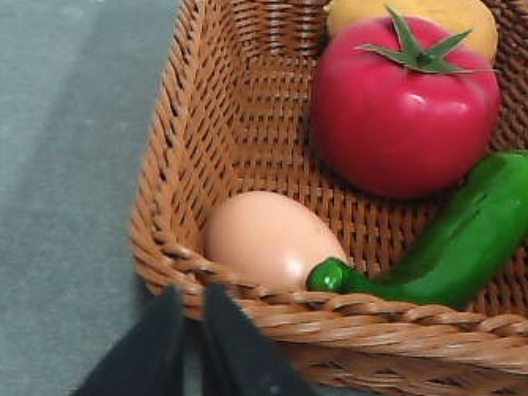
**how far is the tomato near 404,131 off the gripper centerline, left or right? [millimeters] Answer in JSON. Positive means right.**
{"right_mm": 83}

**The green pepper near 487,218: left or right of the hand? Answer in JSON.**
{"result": "right"}

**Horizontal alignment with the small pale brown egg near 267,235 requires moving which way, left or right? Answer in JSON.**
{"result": "right"}

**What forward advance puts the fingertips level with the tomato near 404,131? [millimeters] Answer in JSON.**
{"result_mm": 164}

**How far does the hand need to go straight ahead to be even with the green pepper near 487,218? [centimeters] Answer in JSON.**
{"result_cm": 14.1}

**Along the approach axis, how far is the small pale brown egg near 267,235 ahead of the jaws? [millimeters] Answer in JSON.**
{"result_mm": 111}

